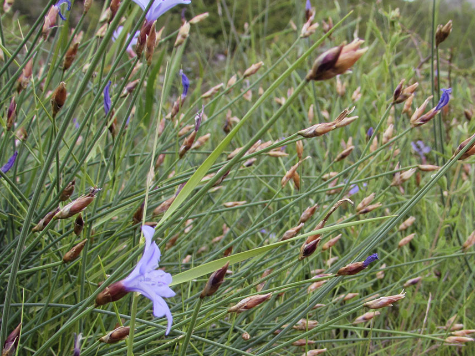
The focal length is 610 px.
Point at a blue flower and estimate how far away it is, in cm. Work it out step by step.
Pixel: (144, 281)
Edge pixels: (148, 226), (166, 334)
Size in pixels = √((166 − 148)² + (334 − 226)²) = 109 px
True size ≈ 2.7 cm
Depth = focal length × true size ÷ size in pixels = 610 × 2.7 ÷ 109 = 15.1 cm
